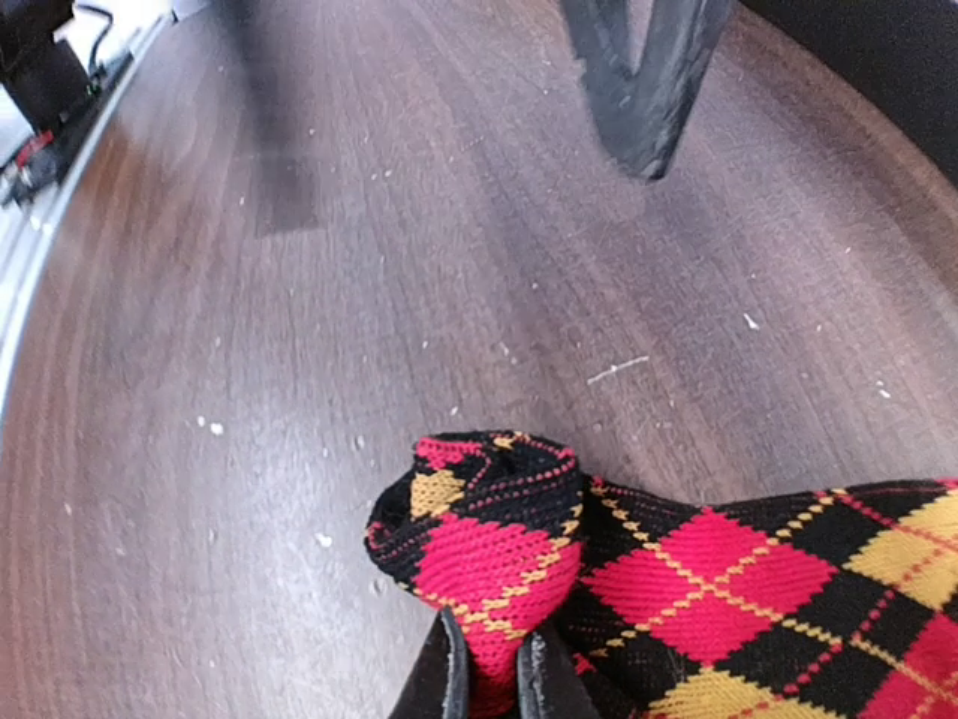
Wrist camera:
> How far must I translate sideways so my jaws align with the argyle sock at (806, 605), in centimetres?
Right by 7.0 centimetres.
